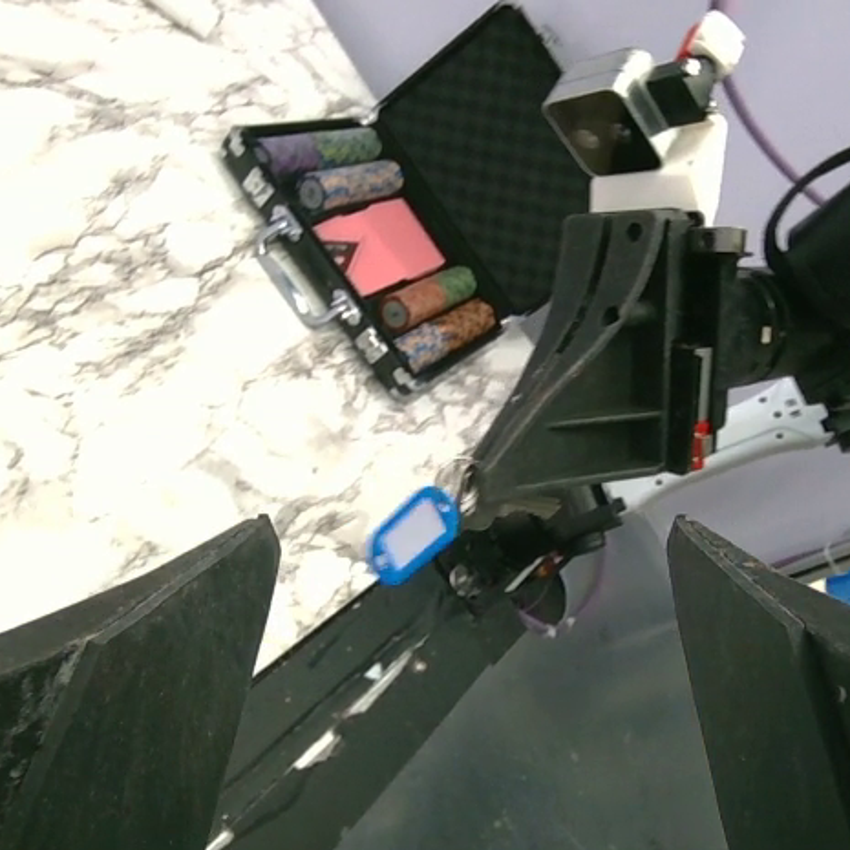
<question>Q: lateral offset of the blue key tag at (426,521) from the end effector's fingertips. (in mm)</question>
<answer>left by 20</answer>
<question>gripper pushed 30 mm where it points... still short of the blue key tag at (426,521)? Yes or no?</question>
<answer>yes</answer>
